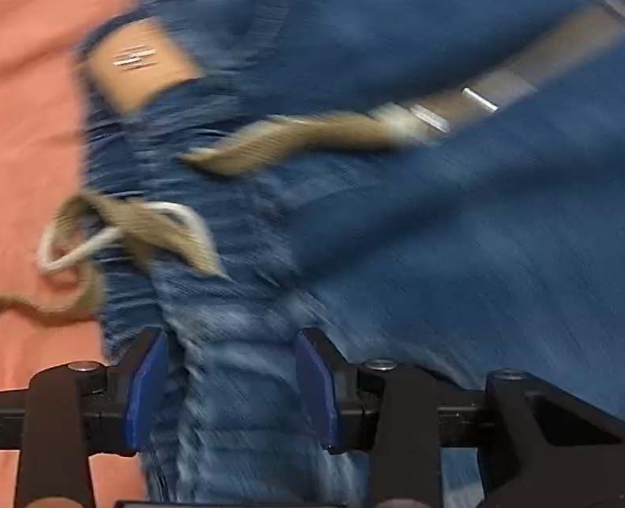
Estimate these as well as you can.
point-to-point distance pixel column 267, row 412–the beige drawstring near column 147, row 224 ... 11.1 centimeters
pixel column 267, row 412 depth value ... 21.9 centimeters
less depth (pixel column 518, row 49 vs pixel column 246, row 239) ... pixel column 246, row 239
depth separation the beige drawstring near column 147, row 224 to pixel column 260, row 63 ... 5.4 centimeters
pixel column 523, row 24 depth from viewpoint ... 32.0 centimeters
